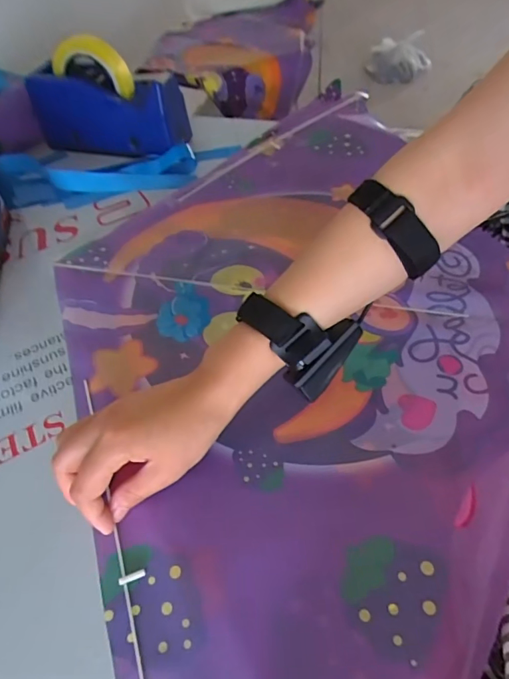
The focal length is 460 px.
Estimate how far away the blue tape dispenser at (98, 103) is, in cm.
62.3
